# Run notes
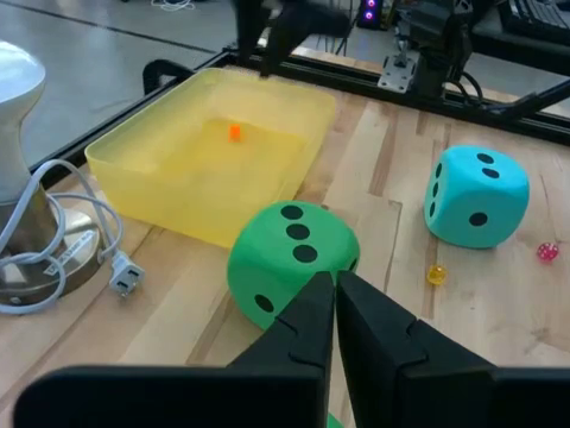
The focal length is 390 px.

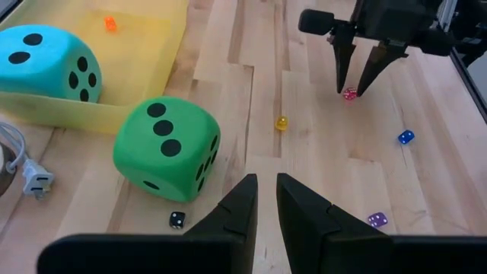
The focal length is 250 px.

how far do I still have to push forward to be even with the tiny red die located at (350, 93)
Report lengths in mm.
269mm
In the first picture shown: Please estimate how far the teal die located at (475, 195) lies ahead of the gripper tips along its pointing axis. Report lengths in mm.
246mm
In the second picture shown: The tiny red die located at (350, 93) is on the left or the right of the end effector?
right
